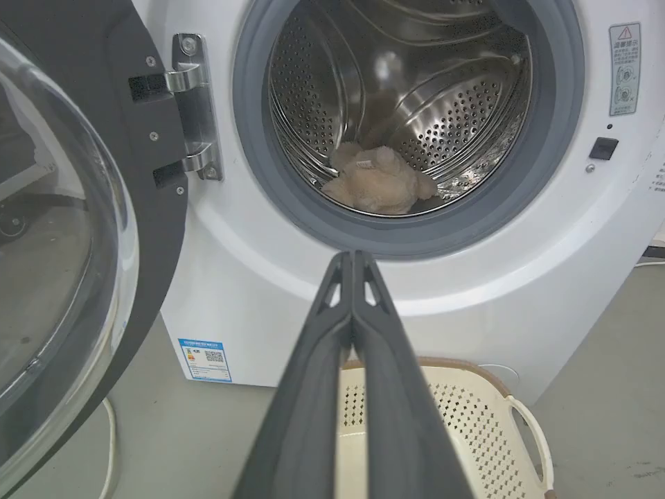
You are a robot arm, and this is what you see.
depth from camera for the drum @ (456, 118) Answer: approx. 26.4 inches
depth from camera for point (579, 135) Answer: approx. 12.2 inches
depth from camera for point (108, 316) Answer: approx. 9.4 inches
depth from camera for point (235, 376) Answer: approx. 22.8 inches
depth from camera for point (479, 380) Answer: approx. 19.1 inches
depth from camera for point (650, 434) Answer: approx. 21.4 inches
